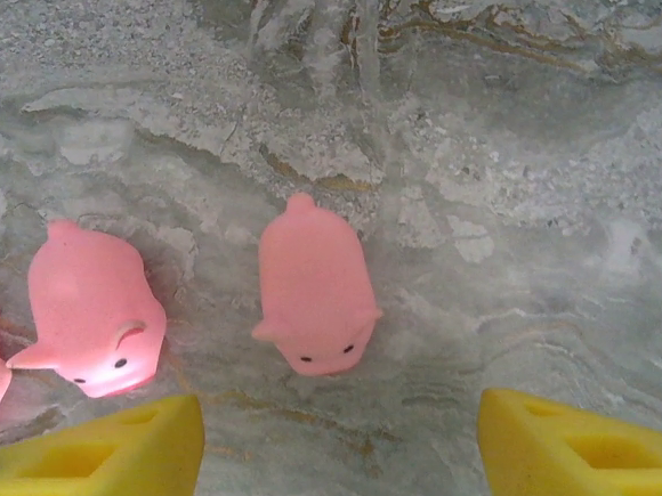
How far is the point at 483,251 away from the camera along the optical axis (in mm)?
137

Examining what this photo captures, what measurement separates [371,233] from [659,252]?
8.8 centimetres

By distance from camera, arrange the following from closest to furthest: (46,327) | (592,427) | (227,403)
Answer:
1. (592,427)
2. (46,327)
3. (227,403)

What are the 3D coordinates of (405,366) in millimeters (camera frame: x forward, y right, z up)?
(135, 23, -36)

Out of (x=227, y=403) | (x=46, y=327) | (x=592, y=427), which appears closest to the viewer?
(x=592, y=427)

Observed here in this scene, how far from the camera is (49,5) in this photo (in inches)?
5.91

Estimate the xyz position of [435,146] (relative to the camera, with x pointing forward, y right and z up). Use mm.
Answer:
(140, 33, 32)

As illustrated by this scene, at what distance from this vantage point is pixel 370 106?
0.142 m

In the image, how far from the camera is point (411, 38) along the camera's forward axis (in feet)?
0.472

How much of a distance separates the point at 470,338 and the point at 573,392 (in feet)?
0.113

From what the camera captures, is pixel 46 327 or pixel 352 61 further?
pixel 352 61

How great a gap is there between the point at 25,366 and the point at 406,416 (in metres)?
0.103

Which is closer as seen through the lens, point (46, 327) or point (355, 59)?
point (46, 327)

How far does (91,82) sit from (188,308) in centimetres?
8.2

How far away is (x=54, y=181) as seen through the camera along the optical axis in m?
0.144

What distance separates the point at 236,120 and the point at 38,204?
0.230 feet

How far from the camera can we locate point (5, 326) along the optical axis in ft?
0.462

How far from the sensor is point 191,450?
8.9cm

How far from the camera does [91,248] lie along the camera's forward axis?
119 millimetres

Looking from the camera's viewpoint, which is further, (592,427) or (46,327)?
(46,327)

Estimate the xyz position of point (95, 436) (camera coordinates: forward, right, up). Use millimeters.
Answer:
(73, -39, -31)

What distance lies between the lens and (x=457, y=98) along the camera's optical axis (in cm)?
14.1

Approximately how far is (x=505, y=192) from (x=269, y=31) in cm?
9.2
